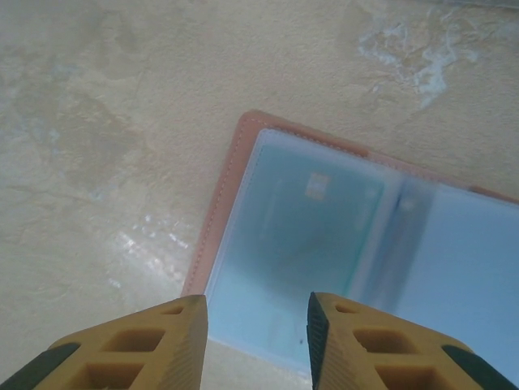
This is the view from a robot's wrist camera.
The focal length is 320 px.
The teal credit card is approximately 65 mm in width.
The longest measurement of the teal credit card is around 97 mm.
The distance between the lens and the teal credit card is 137 mm.
